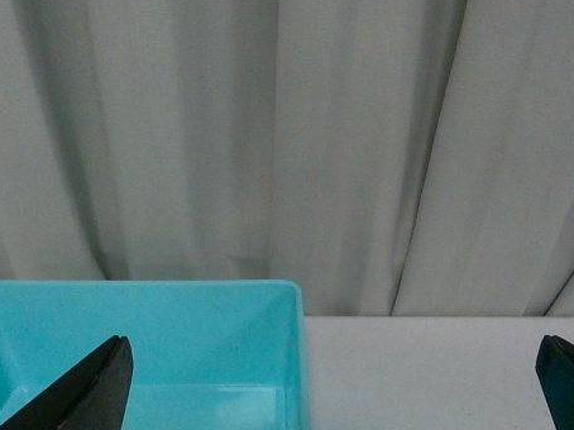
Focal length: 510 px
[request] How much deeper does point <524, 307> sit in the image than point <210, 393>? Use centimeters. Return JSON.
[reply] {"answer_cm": 9.5}
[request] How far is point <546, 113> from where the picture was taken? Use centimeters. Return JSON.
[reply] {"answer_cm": 37.4}
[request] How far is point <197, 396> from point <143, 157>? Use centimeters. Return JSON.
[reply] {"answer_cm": 19.7}
